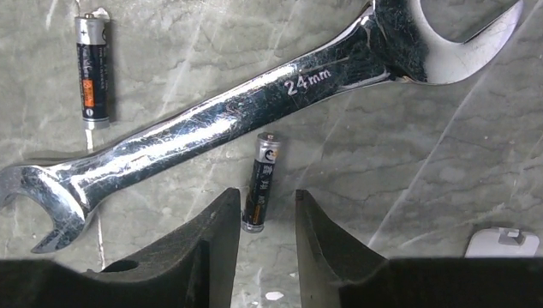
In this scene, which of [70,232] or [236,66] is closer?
[236,66]

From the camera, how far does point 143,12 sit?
0.140m

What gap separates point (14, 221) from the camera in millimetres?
179

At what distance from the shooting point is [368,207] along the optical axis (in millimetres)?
158

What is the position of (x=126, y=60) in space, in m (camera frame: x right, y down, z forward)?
(-0.057, -0.037, 0.147)

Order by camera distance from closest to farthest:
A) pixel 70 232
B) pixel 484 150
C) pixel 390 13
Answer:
pixel 390 13, pixel 484 150, pixel 70 232

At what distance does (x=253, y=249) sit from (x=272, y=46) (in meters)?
0.090

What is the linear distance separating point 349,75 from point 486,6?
54 mm

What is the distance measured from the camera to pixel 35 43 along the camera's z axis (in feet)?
0.484

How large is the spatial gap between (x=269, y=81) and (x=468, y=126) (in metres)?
0.079

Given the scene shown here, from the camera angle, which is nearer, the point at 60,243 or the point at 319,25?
the point at 319,25

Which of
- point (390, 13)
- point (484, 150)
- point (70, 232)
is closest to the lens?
point (390, 13)

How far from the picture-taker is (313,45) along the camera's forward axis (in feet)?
0.452

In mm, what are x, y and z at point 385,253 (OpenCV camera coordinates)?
(51, 44, 165)

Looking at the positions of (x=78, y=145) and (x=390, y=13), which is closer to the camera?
(x=390, y=13)

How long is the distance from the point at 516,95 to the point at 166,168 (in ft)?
0.461

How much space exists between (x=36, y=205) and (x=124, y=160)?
5.7 centimetres

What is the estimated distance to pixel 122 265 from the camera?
2.99 inches

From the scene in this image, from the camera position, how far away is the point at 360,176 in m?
0.154

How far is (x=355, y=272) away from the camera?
70mm

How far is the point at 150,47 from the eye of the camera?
0.144 metres

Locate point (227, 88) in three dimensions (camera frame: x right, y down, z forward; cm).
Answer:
(-1.7, -2.6, 14.6)

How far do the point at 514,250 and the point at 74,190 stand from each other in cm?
18.5
